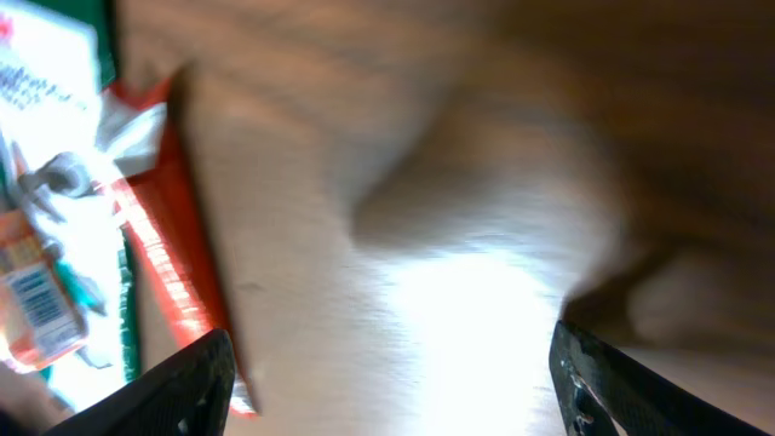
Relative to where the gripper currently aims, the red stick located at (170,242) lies 0.074 m left and 0.007 m up.
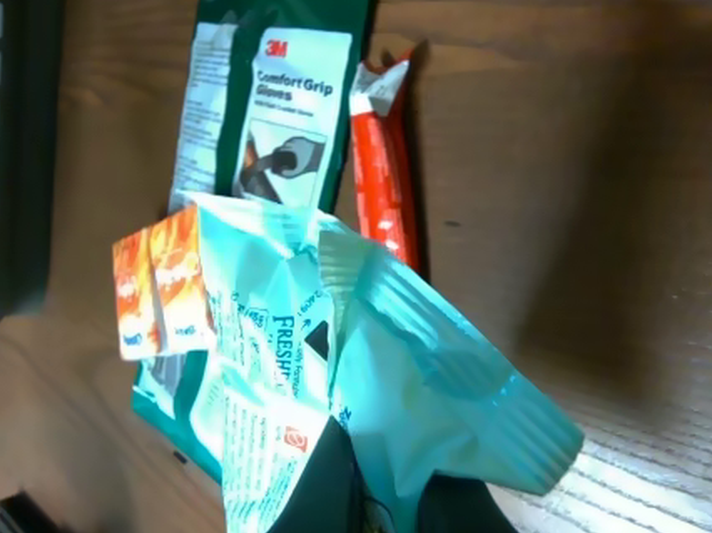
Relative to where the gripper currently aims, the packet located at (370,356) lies 0.001 m left and 0.021 m up.
